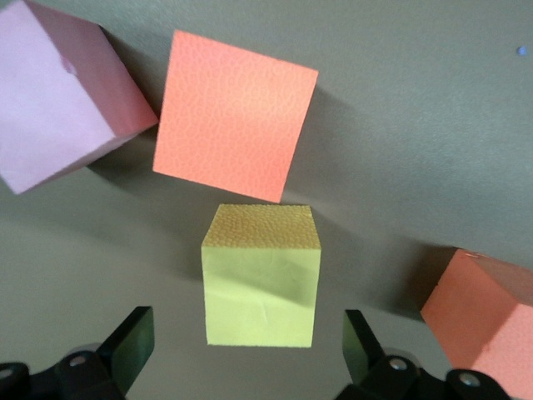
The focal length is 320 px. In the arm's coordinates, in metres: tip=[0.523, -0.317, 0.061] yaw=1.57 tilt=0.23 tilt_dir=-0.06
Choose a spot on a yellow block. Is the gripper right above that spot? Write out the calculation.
Yellow block: pixel (261, 287)
Where the gripper would land: (249, 314)
Gap right in the image: about 0.007 m
Gap up in the image: about 0.016 m
Image right, in the arm's axes = (cos(yaw), sin(yaw)) = (cos(1.57), sin(1.57)) = (0.001, 1.000)
Image up, in the arm's axes = (-sin(yaw), cos(yaw)) = (-1.000, 0.001)
Move = gap right * image right + gap up * image up = 0.007 * (0.001, 1.000) + 0.016 * (-1.000, 0.001) = (-0.016, 0.007) m
Goal = tip + move = (0.523, -0.317) + (-0.016, 0.007) = (0.507, -0.310) m
Length of the move = sqrt((-0.016)^2 + 0.007^2) = 0.017 m
Lined up (within 0.02 m)? 0.017 < 0.02, so yes
